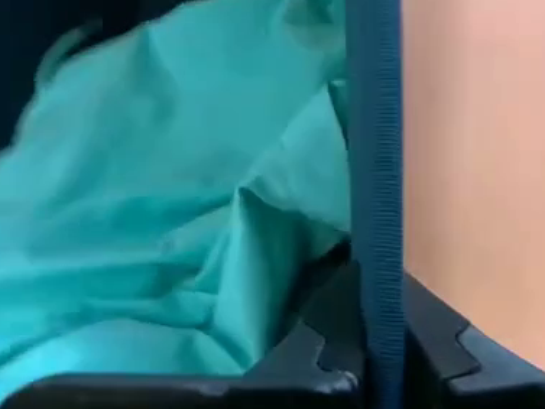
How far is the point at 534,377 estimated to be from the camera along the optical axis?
0.054 m

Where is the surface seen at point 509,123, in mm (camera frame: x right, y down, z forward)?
(174, -59, 327)

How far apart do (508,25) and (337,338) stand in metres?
0.348

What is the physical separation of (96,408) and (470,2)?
0.385m

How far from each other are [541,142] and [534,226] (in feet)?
0.200

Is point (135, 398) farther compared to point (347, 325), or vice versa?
point (347, 325)

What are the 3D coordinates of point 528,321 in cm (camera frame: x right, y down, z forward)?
(18.1, 8.3, 31.4)

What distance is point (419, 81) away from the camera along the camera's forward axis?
1.142 ft

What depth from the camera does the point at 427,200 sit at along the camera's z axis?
0.341 metres

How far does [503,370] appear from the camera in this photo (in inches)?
2.26

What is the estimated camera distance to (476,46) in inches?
13.30

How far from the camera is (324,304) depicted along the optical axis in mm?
82

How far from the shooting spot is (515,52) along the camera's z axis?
0.329m

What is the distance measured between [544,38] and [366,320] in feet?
1.119

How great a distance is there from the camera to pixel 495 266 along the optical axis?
323mm

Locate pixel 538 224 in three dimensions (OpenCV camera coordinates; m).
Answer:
(0.190, 0.014, 0.317)

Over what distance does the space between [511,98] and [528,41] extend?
1.78 inches

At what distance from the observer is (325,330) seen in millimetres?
71
